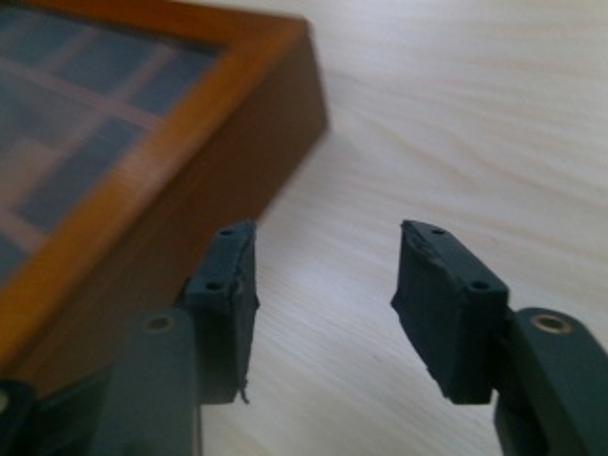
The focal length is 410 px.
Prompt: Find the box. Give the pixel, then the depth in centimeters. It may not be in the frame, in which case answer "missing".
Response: (52, 179), 17.6 cm

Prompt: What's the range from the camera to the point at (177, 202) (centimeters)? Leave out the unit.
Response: 15.3

